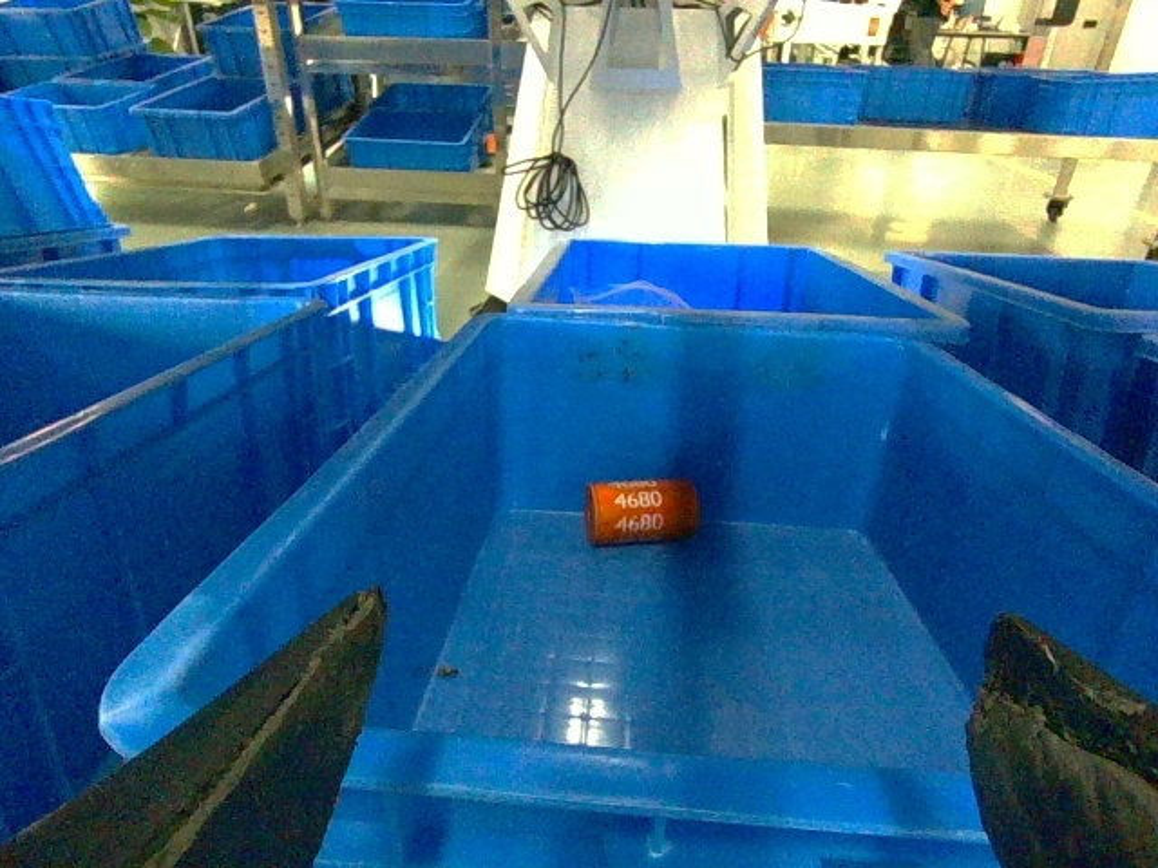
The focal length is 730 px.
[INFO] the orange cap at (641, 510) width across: 4cm
